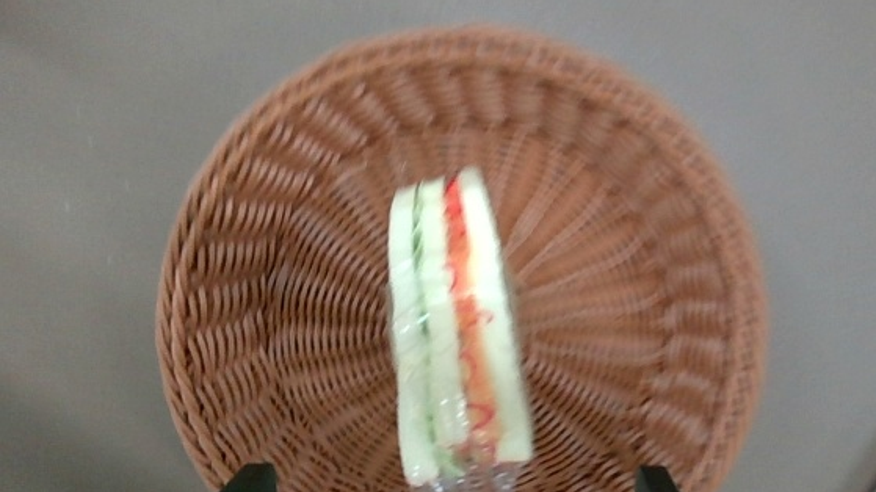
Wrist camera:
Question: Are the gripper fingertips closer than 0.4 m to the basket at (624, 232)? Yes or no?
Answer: Yes.

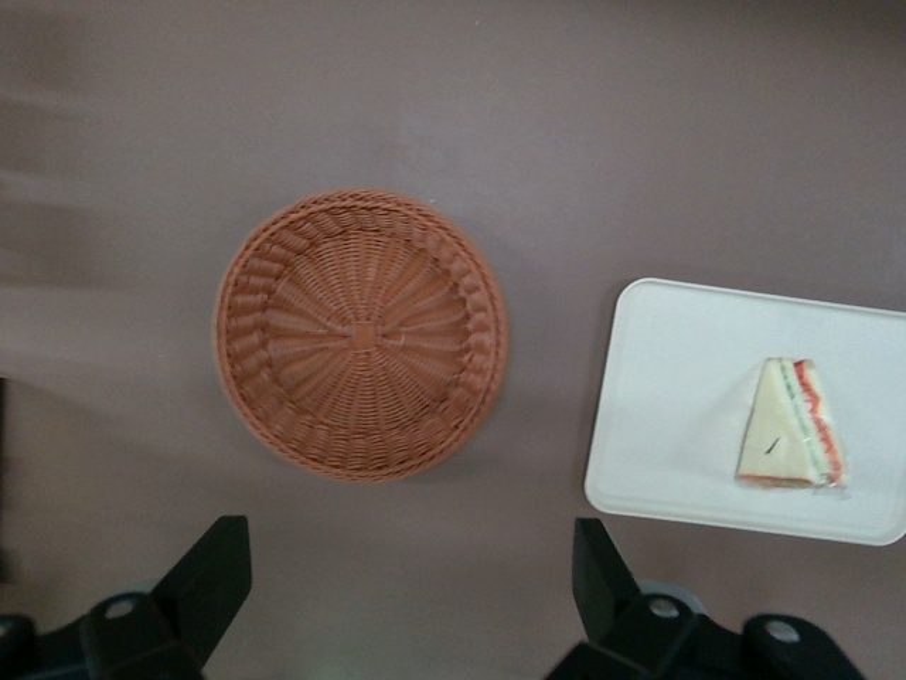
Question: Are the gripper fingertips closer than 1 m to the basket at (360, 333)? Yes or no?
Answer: Yes.

